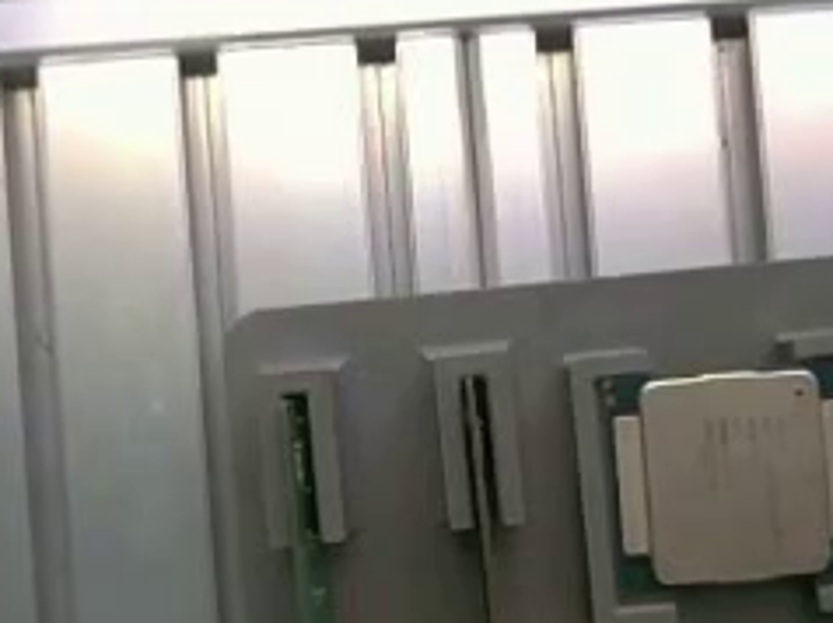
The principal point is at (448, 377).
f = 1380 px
<question>xyz of the square silver processor relative to the camera, in cm, axes x right, y down, z forward.</question>
<answer>(6.0, 1.9, 28.6)</answer>
